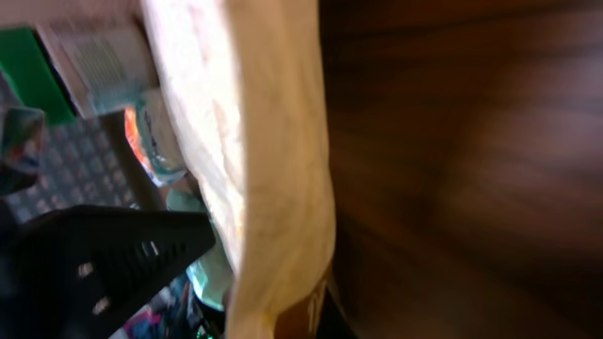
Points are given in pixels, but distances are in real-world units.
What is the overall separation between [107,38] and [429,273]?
0.240 m

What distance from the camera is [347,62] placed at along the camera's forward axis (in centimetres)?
8.0

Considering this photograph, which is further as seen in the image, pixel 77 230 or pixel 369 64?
pixel 77 230

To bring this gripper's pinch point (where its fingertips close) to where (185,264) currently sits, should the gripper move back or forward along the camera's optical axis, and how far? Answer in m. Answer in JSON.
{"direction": "forward", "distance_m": 0.088}

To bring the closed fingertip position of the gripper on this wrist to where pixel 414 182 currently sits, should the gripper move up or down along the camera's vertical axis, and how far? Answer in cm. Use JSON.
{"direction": "up", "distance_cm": 3.1}

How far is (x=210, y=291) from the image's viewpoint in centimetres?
23.1

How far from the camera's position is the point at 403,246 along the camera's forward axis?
0.290 ft

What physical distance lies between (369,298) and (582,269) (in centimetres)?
7.0

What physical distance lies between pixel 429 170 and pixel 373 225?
30 mm

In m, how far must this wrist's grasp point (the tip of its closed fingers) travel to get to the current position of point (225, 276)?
0.160

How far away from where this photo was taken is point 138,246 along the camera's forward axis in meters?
0.170

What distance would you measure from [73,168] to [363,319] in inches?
21.45

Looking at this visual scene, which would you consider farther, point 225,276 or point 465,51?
point 225,276

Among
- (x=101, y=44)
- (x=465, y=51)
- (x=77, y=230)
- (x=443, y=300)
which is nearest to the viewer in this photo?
(x=465, y=51)

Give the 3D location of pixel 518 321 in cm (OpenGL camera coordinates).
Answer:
(4.9, -3.4, -6.7)

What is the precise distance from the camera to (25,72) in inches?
7.27

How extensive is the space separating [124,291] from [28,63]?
150 millimetres

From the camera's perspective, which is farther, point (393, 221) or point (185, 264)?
point (185, 264)

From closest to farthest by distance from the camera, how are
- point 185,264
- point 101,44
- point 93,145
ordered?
1. point 185,264
2. point 101,44
3. point 93,145

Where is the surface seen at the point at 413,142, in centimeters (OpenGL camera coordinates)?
(2.7, 0.6, -7.3)

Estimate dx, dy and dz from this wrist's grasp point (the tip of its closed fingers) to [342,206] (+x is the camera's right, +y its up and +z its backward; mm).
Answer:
(15, 22, -10)

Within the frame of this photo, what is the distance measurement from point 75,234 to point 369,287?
14.6cm

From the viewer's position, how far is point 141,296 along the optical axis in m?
0.168

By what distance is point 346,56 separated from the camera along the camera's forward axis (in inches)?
3.13

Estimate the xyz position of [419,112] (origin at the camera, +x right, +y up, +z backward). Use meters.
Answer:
(0.027, 0.012, -0.068)

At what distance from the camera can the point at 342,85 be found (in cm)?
8.4

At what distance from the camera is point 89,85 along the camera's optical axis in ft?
0.672
